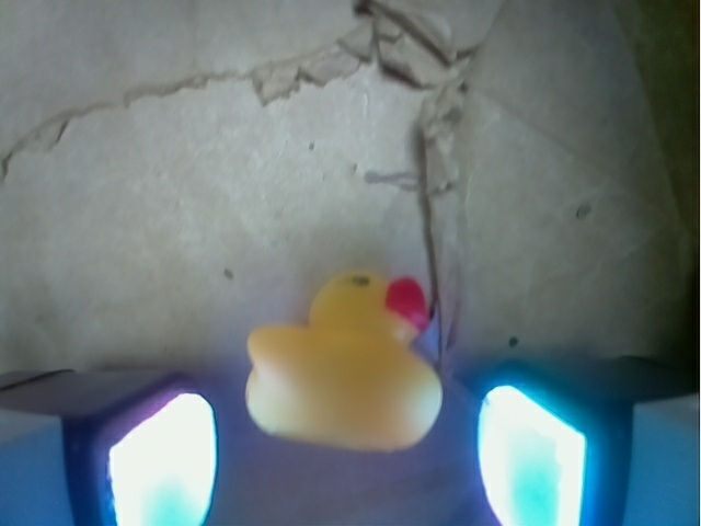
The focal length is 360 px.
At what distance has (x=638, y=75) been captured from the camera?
7.4cm

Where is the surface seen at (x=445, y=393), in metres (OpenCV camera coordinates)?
(0.024, 0.027, 0.078)

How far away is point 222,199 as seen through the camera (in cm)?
7.5

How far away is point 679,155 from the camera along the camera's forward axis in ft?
0.24

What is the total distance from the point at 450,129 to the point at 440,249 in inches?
0.98

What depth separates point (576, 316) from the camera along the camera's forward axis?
3.04 inches

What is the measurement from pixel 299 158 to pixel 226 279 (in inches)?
1.18

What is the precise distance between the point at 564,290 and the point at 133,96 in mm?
101

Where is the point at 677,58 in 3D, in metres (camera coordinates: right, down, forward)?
(0.080, -0.049, 0.071)

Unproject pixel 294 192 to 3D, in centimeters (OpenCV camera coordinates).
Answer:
(-0.8, -1.6, 7.6)

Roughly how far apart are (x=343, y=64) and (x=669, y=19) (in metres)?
0.08

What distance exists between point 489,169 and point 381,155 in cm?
2.3

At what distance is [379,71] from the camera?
7.4 centimetres

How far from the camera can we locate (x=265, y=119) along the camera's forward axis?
74 mm

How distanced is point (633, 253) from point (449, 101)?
0.05m

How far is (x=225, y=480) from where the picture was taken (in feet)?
0.26

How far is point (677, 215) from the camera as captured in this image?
7.5cm

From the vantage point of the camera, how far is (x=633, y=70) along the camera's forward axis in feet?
0.24
